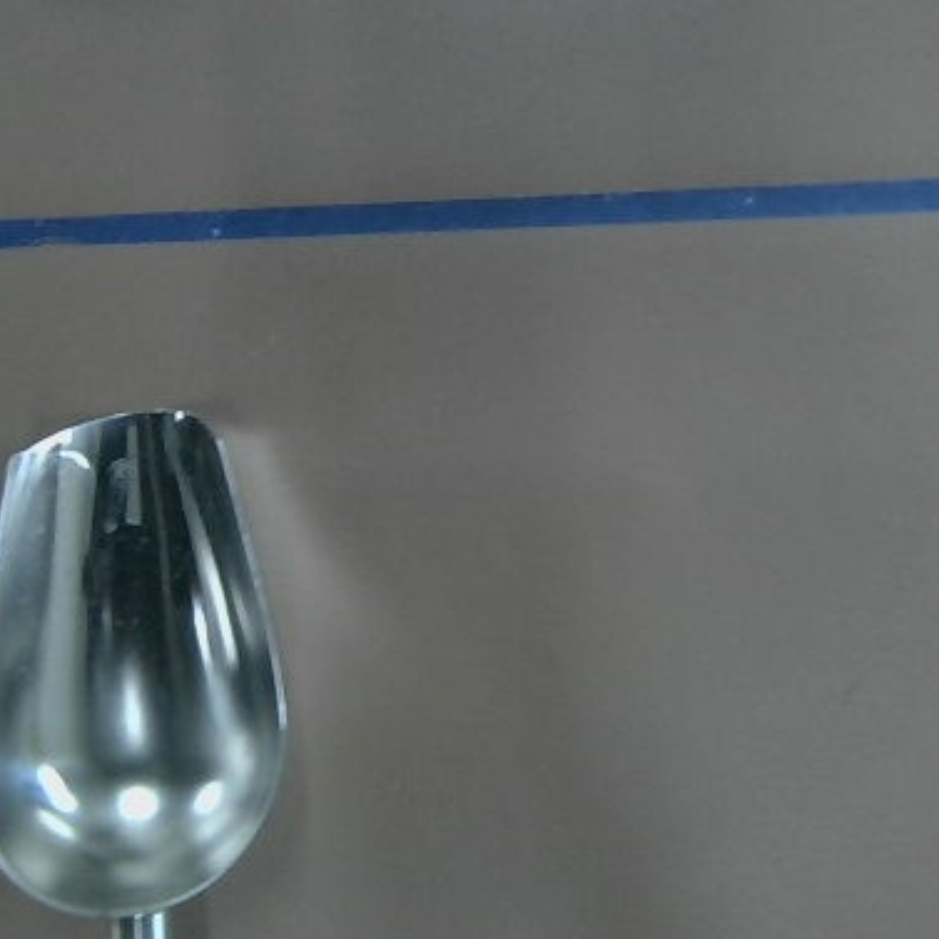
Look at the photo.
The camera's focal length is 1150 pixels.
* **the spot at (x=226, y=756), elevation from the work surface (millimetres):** 19
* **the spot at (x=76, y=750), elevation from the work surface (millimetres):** 34
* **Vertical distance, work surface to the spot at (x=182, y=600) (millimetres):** 17
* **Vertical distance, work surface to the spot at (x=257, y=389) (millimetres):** 0
